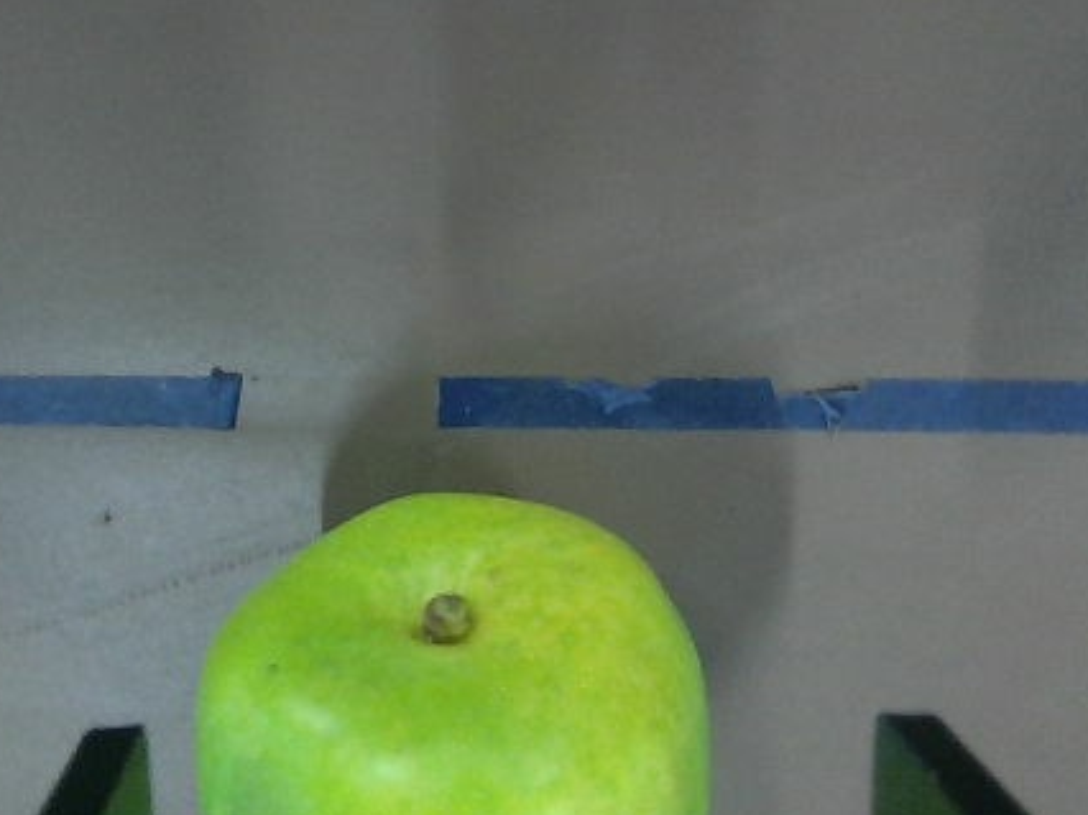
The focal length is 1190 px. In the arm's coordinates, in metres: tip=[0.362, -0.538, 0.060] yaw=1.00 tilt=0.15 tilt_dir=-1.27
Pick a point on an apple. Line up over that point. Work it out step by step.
Apple: at (453, 716)
Spot straight below the gripper: (503, 747)
Offset right in the image ≈ -0.007 m
Offset up in the image ≈ 0.005 m
Image right, in the arm's axes = (cos(yaw), sin(yaw)) = (cos(1.00), sin(1.00)) = (0.540, 0.841)
Image up, in the arm's axes = (-sin(yaw), cos(yaw)) = (-0.841, 0.540)
Move = offset right · image right + offset up · image up = -0.007 · (0.540, 0.841) + 0.005 · (-0.841, 0.540) = (-0.008, -0.003) m
Target = tip + move = (0.362, -0.538) + (-0.008, -0.003) = (0.354, -0.541) m
Distance to move = √((-0.008)² + (-0.003)²) = 0.009 m
Lined up before moving (within 0.02 m)? 0.009 < 0.02, so yes
